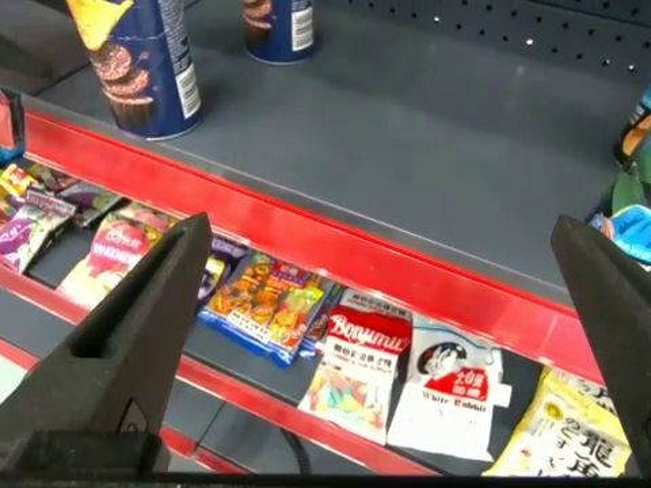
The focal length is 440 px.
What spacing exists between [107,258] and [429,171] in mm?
621

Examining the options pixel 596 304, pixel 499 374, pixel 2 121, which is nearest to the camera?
pixel 596 304

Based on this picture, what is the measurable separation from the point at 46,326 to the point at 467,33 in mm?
1164

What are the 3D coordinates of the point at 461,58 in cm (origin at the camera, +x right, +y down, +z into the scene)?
(13.8, -18.7, 44.6)

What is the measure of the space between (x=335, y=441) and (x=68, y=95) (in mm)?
516

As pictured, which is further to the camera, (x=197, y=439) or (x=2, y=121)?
(x=197, y=439)

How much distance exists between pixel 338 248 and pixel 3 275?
0.742 meters

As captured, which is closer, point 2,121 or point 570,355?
point 570,355

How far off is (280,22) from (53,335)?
3.470 ft

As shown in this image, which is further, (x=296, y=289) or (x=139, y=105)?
(x=296, y=289)

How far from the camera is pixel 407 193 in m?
0.309

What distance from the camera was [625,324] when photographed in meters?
0.092

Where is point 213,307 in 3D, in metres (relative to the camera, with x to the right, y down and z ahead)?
(-0.171, 0.097, 0.697)

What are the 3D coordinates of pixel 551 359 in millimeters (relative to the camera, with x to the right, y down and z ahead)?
(138, 71, 268)

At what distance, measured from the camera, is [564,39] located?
0.429 meters

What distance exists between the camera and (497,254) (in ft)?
0.909

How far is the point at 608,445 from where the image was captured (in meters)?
0.584

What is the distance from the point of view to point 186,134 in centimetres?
34.0

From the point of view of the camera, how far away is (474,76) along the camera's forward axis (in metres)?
0.425

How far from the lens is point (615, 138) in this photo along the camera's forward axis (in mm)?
365

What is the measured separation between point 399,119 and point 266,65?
0.457 feet

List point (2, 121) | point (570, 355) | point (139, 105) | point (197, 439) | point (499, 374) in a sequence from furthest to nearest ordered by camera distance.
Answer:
point (197, 439) > point (499, 374) > point (2, 121) > point (139, 105) > point (570, 355)

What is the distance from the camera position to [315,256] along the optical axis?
0.305 m
